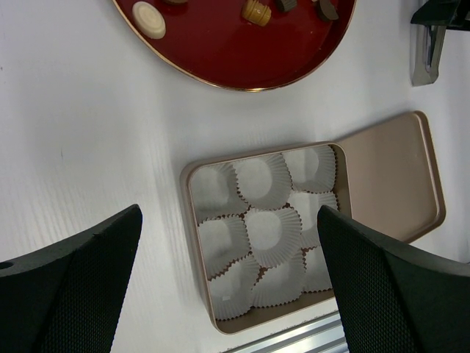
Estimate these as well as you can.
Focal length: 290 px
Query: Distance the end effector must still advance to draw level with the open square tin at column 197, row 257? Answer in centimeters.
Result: That'd be 4.6 centimeters.
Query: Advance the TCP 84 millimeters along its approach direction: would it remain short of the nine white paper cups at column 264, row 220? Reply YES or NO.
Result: YES.
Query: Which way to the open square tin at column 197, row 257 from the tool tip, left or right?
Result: From what I can see, left.
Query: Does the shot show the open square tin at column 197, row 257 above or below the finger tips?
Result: In the shot, the open square tin at column 197, row 257 is below the finger tips.
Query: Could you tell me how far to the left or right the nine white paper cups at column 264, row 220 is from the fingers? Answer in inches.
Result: That's 1.5 inches right.
